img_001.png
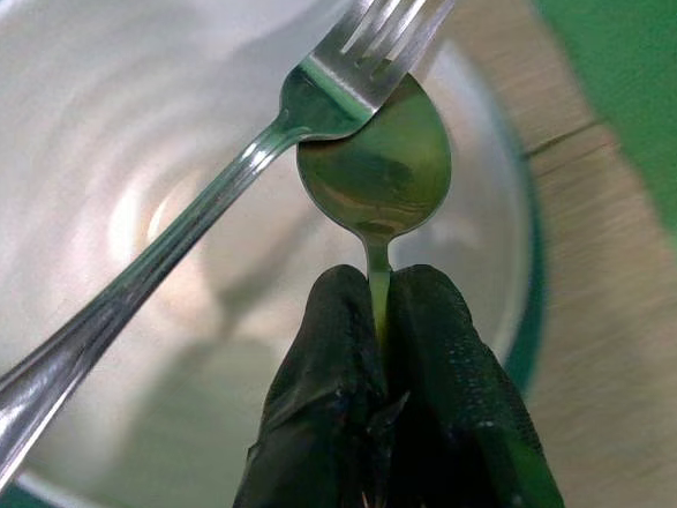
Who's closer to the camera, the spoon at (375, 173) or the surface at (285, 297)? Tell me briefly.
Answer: The spoon at (375, 173) is closest.
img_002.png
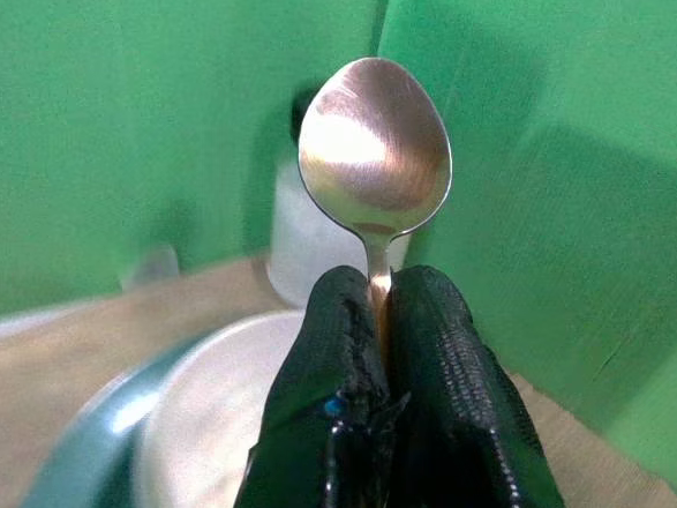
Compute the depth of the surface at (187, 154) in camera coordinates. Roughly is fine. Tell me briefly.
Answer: The depth is 0.32 m.
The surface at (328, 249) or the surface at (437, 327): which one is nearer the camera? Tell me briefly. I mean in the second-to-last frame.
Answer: The surface at (437, 327) is in front.
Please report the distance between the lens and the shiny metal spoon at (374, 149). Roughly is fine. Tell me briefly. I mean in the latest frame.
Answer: Looks like 0.13 m.
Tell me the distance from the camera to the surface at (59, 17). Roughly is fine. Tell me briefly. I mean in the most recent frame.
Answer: Maybe 0.24 m.
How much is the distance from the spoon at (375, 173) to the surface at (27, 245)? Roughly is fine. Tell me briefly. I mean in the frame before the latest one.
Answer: About 0.10 m, straight-line.
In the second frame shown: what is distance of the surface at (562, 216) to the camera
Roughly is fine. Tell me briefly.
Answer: 0.27 m.
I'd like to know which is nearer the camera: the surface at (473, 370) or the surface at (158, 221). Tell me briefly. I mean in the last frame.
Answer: The surface at (473, 370), it seems.
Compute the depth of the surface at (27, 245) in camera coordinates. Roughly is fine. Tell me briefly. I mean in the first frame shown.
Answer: Maybe 0.13 m.
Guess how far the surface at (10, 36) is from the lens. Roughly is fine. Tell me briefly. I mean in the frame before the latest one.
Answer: I'd estimate 0.11 m.
